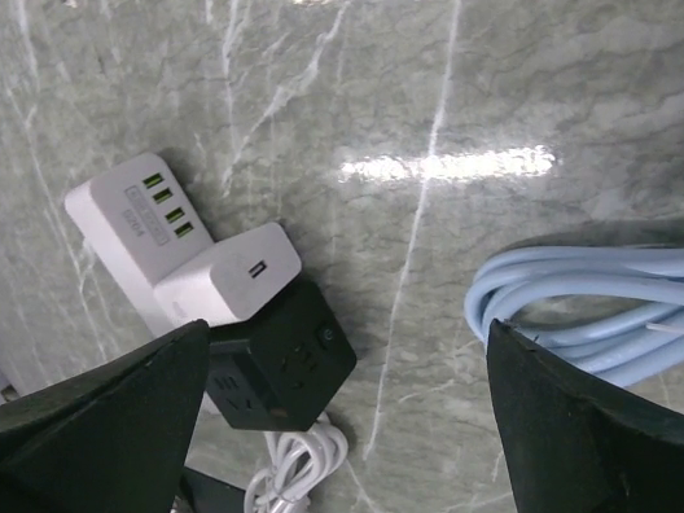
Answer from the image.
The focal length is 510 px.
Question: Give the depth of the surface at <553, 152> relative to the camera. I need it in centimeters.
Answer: About 18.1 centimeters.

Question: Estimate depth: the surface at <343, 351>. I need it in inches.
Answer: About 11.2 inches.

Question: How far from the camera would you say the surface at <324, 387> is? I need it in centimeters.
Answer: About 27.2 centimeters.

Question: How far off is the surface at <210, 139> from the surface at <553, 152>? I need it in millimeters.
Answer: About 172 millimeters.

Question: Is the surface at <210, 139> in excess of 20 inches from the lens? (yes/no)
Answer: No.

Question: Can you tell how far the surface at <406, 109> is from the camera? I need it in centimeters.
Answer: About 20.4 centimeters.

